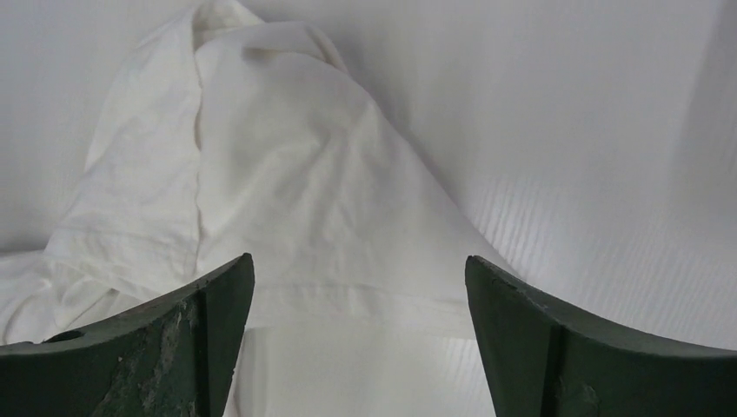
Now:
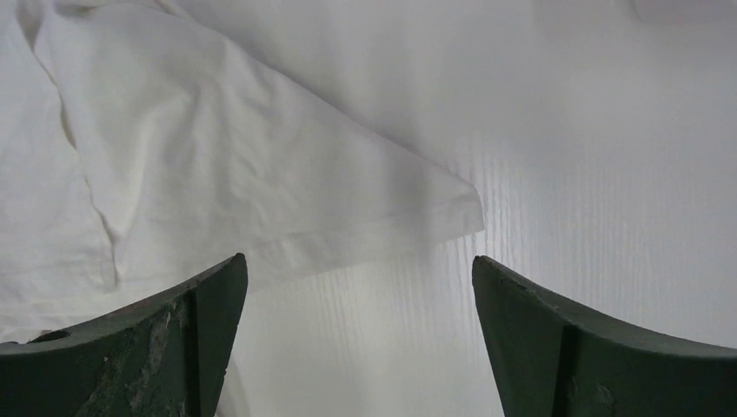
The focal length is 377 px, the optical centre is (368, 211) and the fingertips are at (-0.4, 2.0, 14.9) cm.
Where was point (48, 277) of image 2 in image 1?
[136, 247]
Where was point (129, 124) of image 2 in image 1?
[258, 153]
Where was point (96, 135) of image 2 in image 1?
[226, 153]
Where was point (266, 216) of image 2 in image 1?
[343, 263]
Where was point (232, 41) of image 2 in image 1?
[375, 102]
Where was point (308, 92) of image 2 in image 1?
[423, 166]
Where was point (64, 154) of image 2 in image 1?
[186, 148]
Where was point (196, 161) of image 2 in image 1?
[302, 198]
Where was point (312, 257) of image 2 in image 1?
[371, 311]
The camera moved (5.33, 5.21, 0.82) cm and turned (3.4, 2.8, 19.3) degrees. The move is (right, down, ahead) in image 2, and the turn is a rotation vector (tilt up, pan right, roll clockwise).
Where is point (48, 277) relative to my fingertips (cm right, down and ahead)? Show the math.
In image 1: (136, 247)
Lens distortion: small
Corrected for the turn = (136, 247) rotated by (-3.4, -2.8, -19.3) degrees = (137, 352)
Disparity in x = 137 − 48 = 89 px
Pixels from centre = 137 − 368 = -231 px
Depth = (focal length × move right − pixels from centre × move ahead) / disparity = (377 × 5.33 − (-231) × 0.82) / 89 = (2009.41 − (-189.42)) / 89 = 2198.83 / 89 = 24.7 cm
Right of the camera ≈ -21.4 cm
Down from the camera ≈ 4.4 cm
Offset = (right, down, depth) − fingertips = (-21.4, 4.4, 24.7) − (-0.4, 2.0, 14.9) = (-21.0, 2.4, 9.8) cm
Would the fingertips close on that exact spot? no
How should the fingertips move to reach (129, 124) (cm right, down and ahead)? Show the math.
In image 1: (258, 153)
Lens distortion: small
Corrected for the turn = (258, 153) rotated by (-3.4, -2.8, -19.3) degrees = (229, 218)
Disparity in x = 229 − 129 = 100 px
Pixels from centre = 229 − 368 = -139 px
Depth = (focal length × move right − pixels from centre × move ahead) / disparity = (377 × 5.33 − (-139) × 0.82) / 100 = (2009.41 − (-113.98)) / 100 = 2123.39 / 100 = 21.2 cm
Right of the camera ≈ -13.7 cm
Down from the camera ≈ -4.9 cm
Offset = (right, down, depth) − fingertips = (-13.7, -4.9, 21.2) − (-0.4, 2.0, 14.9) = (-13.3, -6.9, 6.3) cm
Would the fingertips close on that exact spot? no
